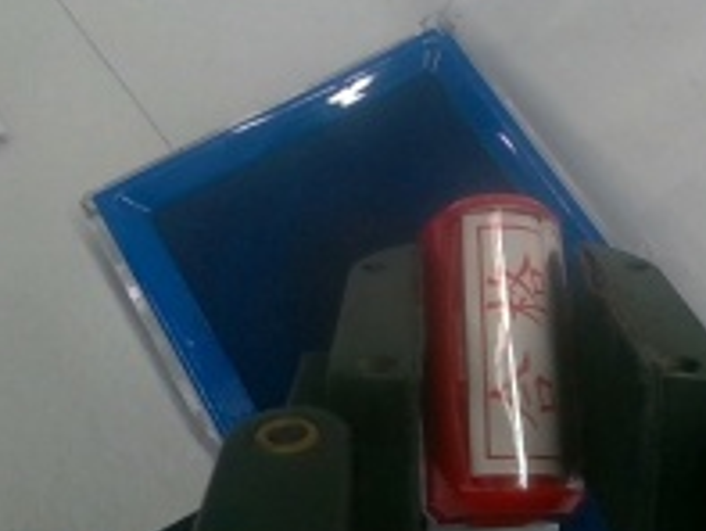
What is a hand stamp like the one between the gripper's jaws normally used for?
It is used to press an inked mark or words onto paper or another surface.

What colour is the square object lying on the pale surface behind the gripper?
Blue

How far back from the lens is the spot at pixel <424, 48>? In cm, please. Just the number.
16.7

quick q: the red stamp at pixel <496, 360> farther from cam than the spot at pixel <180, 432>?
Nope.

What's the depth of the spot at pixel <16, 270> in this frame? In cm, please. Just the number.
16.9

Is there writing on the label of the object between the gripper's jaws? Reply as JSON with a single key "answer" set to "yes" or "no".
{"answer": "yes"}

